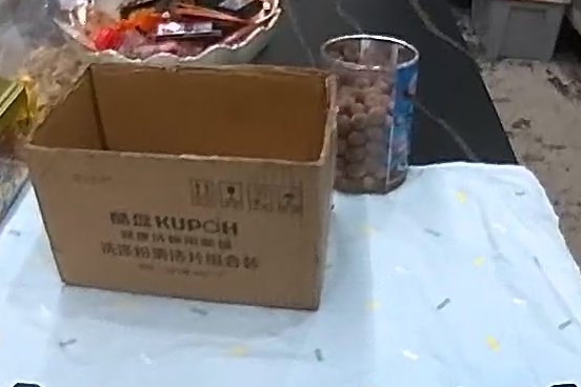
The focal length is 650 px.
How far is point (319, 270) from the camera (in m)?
0.510
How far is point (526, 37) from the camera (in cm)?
184.4
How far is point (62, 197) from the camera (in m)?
0.496
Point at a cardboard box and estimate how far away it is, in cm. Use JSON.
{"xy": [186, 197], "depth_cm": 47.8}
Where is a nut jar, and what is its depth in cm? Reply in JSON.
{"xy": [373, 113], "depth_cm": 62.5}
